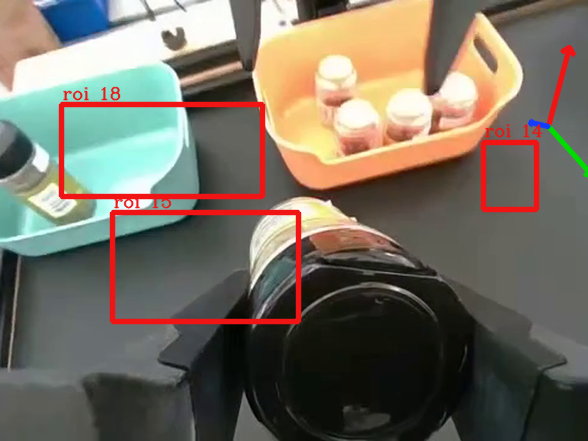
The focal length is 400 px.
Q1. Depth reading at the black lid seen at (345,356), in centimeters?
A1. Approximately 7.3 cm.

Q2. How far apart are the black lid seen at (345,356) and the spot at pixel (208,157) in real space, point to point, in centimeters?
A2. approx 36.1 cm

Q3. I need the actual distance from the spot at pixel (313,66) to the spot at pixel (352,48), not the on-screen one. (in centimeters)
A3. approx 4.1 cm

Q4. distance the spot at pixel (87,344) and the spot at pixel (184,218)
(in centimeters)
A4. Estimated: 13.3 cm.

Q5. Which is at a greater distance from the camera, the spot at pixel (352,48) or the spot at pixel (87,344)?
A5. Looks like the spot at pixel (352,48).

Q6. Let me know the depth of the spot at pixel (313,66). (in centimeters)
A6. About 39.2 cm from the camera.

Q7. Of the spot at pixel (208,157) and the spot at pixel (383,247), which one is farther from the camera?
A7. The spot at pixel (208,157) is deeper.

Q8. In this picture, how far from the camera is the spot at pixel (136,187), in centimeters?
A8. About 40.2 cm from the camera.

